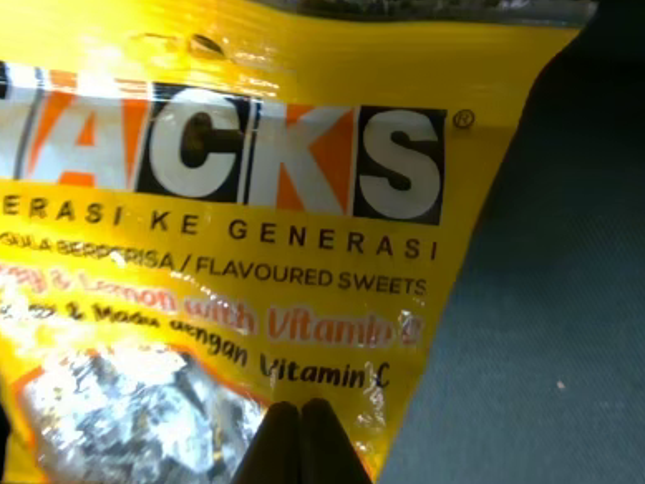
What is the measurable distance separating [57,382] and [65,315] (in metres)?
0.017

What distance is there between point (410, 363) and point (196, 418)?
4.6 cm

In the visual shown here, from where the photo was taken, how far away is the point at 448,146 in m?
0.106

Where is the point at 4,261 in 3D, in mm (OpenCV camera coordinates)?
(-63, 4, 103)

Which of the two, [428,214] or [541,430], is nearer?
[428,214]

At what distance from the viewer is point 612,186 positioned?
0.119 meters

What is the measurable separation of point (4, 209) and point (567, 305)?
0.404 feet

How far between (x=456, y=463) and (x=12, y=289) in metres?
0.113

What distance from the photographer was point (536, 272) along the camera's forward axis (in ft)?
0.411

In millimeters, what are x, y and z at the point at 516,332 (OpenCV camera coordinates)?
(46, 21, 129)

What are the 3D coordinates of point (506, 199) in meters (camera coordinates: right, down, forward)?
(0.041, -0.009, 0.122)

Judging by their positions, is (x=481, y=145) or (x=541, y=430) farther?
(x=541, y=430)

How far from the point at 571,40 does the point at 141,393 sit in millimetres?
114

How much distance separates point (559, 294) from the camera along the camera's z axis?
0.412ft

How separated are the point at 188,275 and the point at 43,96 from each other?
4.5 centimetres

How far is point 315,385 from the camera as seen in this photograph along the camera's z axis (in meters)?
0.106

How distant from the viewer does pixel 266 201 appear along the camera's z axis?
0.337ft

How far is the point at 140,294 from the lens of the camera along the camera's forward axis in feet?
0.341

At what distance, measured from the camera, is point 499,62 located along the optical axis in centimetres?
10.7

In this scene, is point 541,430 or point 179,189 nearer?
point 179,189

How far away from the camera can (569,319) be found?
12.7cm
